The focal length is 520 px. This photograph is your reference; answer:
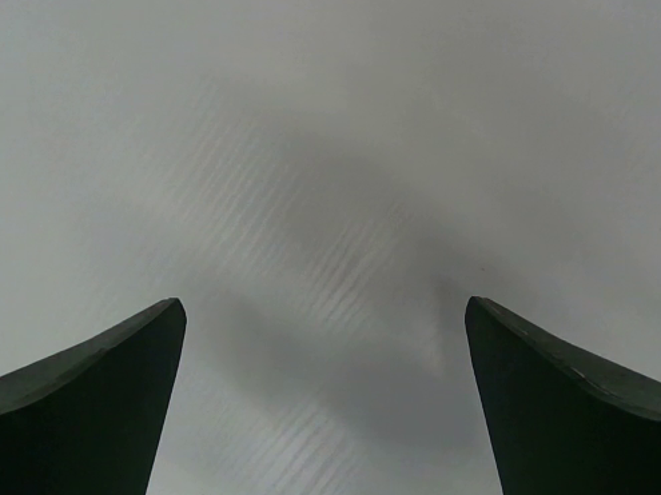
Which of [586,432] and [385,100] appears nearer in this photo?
[586,432]

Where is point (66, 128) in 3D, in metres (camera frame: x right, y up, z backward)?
(-0.111, 0.050, -0.218)

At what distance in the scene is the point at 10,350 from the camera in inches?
8.34

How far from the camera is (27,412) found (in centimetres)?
7.4

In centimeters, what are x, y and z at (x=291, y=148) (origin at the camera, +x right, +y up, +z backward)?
(-1.5, 3.9, -20.5)

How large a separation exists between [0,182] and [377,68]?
165 millimetres

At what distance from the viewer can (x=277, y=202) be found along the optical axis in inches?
8.02

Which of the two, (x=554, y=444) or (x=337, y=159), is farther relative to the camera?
(x=337, y=159)

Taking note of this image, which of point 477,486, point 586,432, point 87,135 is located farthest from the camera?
point 87,135

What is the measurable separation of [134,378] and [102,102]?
147mm

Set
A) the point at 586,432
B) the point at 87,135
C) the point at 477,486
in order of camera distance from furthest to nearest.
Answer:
the point at 87,135
the point at 477,486
the point at 586,432

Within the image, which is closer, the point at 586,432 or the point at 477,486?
the point at 586,432

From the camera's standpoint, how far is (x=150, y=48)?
0.216m

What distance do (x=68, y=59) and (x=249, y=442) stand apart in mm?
176

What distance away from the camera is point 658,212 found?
0.187 metres

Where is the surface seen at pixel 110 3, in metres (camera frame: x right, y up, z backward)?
(-0.094, 0.104, -0.221)

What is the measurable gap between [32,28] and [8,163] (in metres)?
0.060

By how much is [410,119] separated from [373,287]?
0.066 m

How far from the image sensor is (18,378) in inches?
3.53

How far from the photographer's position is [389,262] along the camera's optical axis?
19.6 cm

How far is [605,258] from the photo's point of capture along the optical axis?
0.187 meters

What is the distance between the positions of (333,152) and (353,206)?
22 mm

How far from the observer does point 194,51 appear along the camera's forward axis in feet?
0.702
